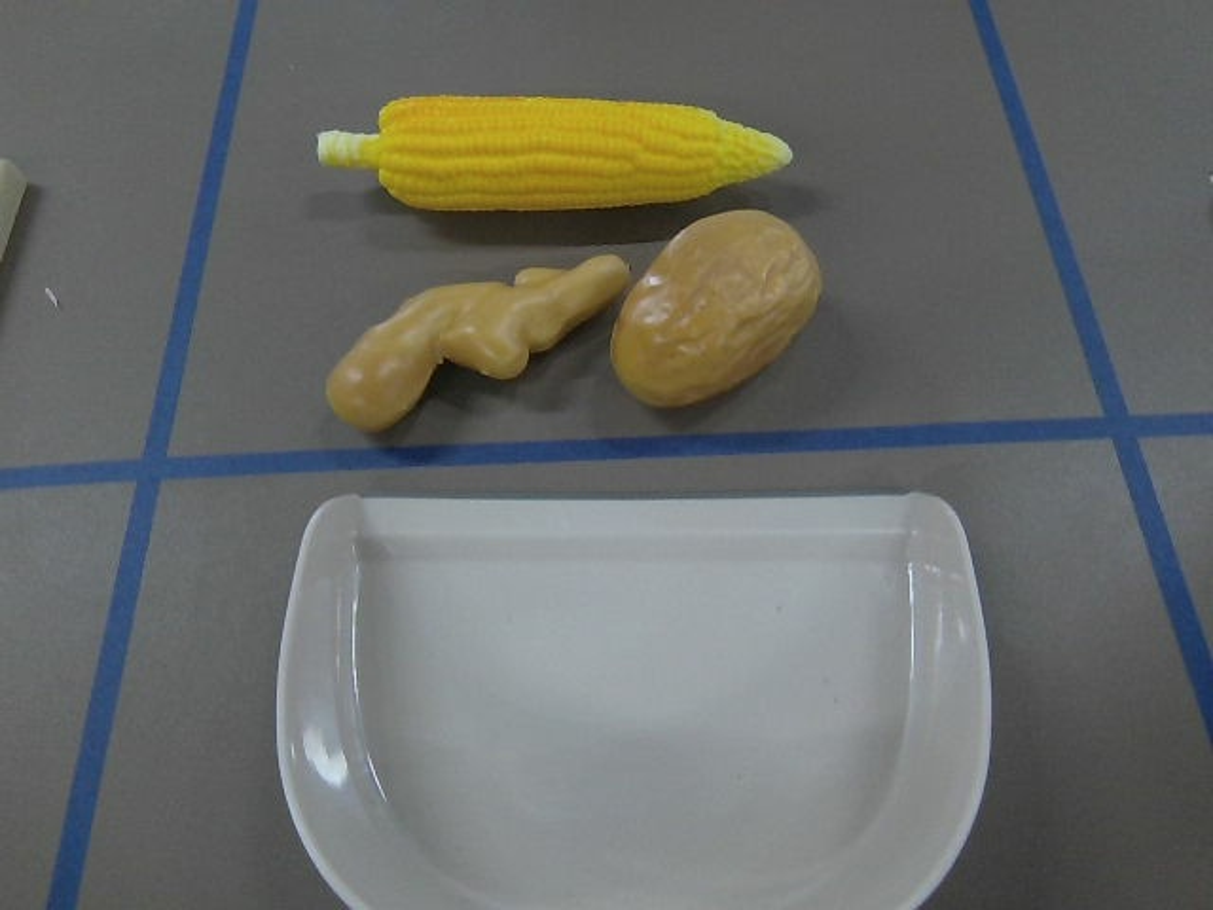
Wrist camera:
The potato seen at <730, 292> is roughly 6.1 cm across.
Side to side, the width of the corn seen at <465, 152> is about 4.6 cm.
The longest side of the corn seen at <465, 152> is approximately 21.1 cm.
Based on the photo, the length of the potato seen at <730, 292> is estimated at 8.9 cm.
